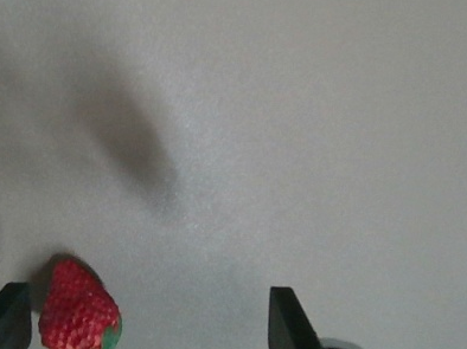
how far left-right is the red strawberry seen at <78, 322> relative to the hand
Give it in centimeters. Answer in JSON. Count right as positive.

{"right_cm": -2.3}

